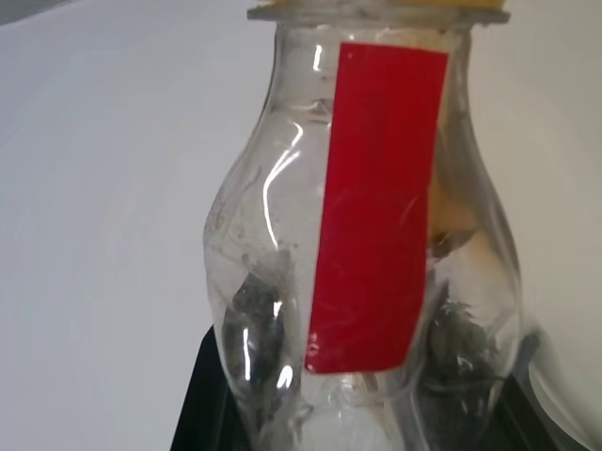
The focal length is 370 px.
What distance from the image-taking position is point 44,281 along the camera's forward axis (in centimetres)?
36.5

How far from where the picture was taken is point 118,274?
0.346 m

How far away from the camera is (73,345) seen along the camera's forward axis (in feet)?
1.195

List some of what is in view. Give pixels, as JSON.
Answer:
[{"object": "red label strip", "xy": [377, 207]}]

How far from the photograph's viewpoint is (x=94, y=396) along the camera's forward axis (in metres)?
0.363

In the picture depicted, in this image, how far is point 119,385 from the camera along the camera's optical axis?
355 millimetres

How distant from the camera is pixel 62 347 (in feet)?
1.208

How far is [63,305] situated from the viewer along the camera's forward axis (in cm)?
36.2

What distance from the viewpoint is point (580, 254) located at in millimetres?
312

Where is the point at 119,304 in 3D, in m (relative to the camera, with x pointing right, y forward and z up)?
(-0.170, 0.348, -0.073)

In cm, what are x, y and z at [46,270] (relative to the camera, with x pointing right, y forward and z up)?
(-25.1, 36.3, -4.2)
